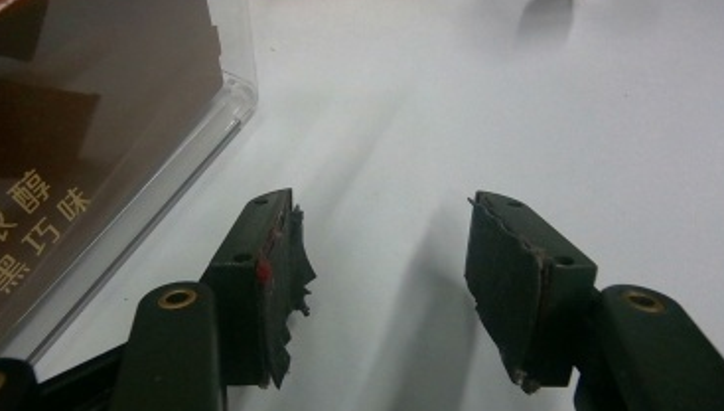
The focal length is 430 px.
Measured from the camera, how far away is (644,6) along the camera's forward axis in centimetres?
19.4

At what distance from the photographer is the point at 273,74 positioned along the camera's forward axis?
0.149 metres

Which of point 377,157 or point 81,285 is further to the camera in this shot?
point 377,157

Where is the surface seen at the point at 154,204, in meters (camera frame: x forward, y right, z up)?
(0.115, -0.057, 0.000)

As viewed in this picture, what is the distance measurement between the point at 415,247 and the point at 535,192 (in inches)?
1.74

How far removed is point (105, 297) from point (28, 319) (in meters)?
0.016

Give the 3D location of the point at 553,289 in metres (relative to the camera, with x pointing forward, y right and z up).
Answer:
(0.066, 0.029, -0.013)

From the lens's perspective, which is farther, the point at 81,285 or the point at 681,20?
the point at 681,20

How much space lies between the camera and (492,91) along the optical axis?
0.512 feet

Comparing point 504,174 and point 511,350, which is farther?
point 504,174

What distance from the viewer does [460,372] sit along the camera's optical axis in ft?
0.337

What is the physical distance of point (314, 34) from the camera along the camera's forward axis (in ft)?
0.532

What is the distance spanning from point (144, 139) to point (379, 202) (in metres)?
0.065

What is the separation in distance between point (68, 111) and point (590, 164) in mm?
146

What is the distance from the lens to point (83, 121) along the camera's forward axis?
8.6cm

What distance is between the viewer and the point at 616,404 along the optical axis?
0.058 metres

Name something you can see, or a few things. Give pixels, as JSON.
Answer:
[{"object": "clear plastic tray", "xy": [221, 113]}]

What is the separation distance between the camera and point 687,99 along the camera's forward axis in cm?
16.5
